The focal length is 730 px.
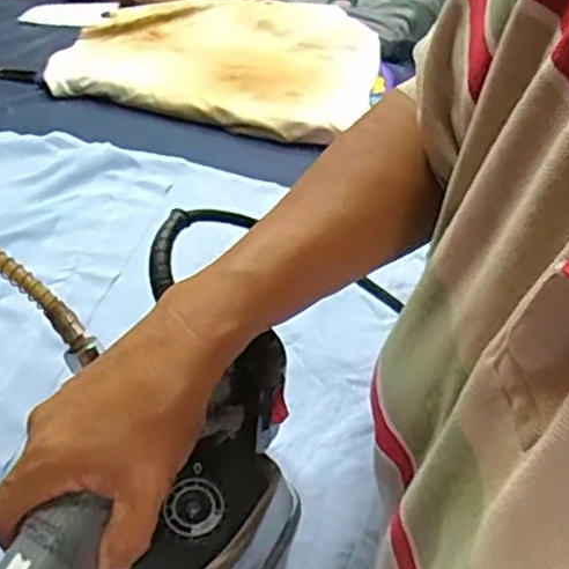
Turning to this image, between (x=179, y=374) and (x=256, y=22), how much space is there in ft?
2.314

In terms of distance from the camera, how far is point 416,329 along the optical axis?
0.310 metres

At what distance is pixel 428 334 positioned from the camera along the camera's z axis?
0.298 meters

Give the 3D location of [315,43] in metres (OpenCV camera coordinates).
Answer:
(0.037, -0.290, 0.870)

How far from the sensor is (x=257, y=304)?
0.333 m

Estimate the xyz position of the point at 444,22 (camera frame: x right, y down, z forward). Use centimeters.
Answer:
(7.3, -11.9, 33.2)

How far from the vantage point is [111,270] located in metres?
0.606

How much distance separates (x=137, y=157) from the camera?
72.6cm

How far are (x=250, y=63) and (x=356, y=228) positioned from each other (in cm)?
54.6

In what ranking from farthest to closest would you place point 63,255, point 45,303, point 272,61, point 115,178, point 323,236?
point 272,61 > point 115,178 > point 63,255 > point 45,303 > point 323,236

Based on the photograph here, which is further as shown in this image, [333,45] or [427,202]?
[333,45]

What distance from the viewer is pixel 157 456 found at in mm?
310

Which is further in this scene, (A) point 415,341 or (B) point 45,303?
(B) point 45,303

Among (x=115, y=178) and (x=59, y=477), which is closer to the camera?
(x=59, y=477)

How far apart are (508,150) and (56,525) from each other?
0.228 m

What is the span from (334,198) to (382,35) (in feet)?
2.135

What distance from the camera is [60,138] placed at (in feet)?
2.441

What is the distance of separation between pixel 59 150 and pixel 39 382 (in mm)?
297

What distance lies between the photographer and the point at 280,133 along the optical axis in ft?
2.471

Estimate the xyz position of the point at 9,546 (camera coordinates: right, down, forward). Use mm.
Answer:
(-116, 110, 309)

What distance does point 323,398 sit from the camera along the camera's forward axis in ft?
1.699

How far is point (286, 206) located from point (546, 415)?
0.189m

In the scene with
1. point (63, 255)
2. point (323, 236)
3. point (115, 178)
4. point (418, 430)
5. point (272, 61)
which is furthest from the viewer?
point (272, 61)
